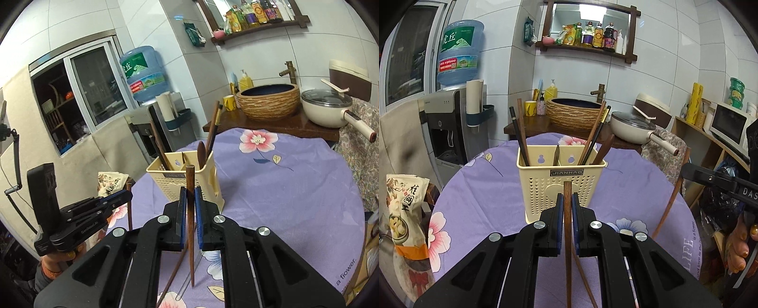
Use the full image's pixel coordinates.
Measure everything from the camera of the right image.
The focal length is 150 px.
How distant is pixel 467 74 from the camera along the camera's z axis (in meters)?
0.535

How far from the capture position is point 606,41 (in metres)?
0.727

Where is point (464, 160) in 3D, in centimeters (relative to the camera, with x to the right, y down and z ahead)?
(-57.8, 0.7, 66.3)

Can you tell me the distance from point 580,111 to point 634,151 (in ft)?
1.086

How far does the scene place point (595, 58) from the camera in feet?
2.945

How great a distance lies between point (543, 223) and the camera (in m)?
0.080

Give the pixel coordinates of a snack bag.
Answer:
[405,213]

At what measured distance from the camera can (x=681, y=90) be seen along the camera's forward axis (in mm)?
891

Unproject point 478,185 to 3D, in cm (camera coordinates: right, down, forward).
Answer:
(-24.7, 7.2, 34.1)

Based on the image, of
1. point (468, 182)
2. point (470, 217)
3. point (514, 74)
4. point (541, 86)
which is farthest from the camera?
point (541, 86)

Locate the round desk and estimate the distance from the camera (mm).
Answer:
(481, 189), 331 mm

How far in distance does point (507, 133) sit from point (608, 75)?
0.846 meters

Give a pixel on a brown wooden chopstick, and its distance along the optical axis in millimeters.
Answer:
(568, 213), 115 millimeters

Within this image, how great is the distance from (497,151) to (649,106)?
0.920 meters

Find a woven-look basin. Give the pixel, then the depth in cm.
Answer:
(575, 111), 70.7 cm

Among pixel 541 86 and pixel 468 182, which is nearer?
pixel 468 182

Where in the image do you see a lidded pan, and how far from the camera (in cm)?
(634, 127), 67.7 cm

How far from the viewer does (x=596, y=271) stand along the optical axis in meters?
0.203

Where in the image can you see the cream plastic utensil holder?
(561,187)

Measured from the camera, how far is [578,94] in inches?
41.60

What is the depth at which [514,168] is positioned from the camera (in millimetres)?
427

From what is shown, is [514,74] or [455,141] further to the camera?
[514,74]

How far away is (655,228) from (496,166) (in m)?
0.491
